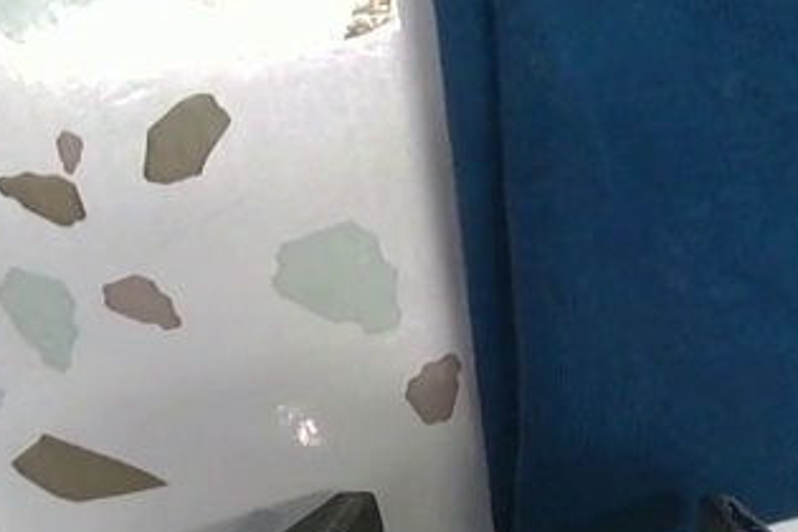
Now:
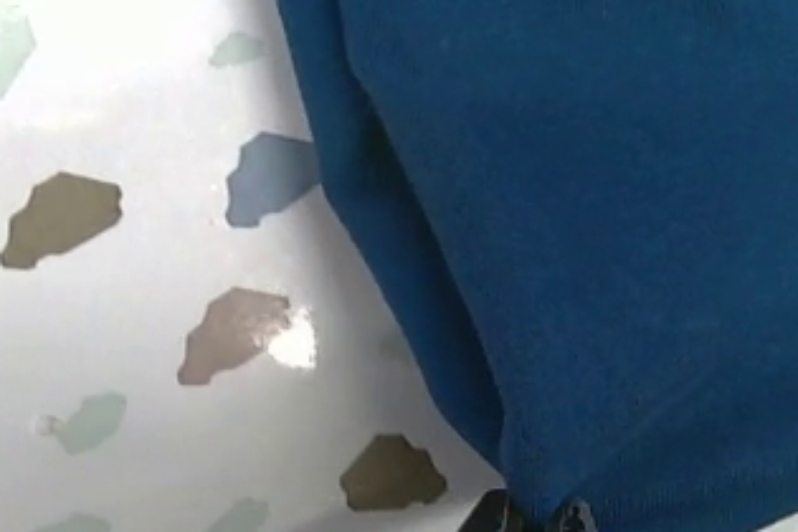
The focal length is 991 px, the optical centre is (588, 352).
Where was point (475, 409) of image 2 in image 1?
moved
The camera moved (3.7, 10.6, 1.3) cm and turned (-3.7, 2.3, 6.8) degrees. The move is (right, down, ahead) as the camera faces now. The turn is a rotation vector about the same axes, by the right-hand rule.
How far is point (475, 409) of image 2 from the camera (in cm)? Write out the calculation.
Match in image 1: it moved, so can't triangulate
Depth ≈ 16.1 cm
